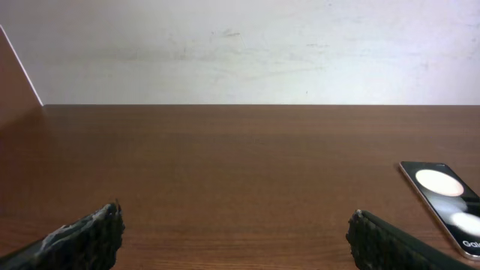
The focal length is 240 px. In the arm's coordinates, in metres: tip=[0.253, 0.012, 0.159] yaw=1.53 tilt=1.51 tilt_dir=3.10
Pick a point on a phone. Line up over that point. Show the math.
Phone: pixel (452, 201)
Going straight down, the gripper lands: below the image
Gap right in the image: about 0.278 m
Gap up in the image: about 0.170 m
Image right, in the arm's axes = (cos(yaw), sin(yaw)) = (cos(1.53), sin(1.53)) = (0.041, 0.999)
Image up, in the arm's axes = (-sin(yaw), cos(yaw)) = (-0.999, 0.041)
Move = gap right * image right + gap up * image up = 0.278 * (0.041, 0.999) + 0.170 * (-0.999, 0.041) = (-0.158, 0.285) m
Target = tip + move = (0.253, 0.012) + (-0.158, 0.285) = (0.095, 0.297) m
Distance to move = sqrt((-0.158)^2 + 0.285^2) = 0.326 m
Lined up before moving (within 0.02 m)? 0.326 >= 0.02, so no
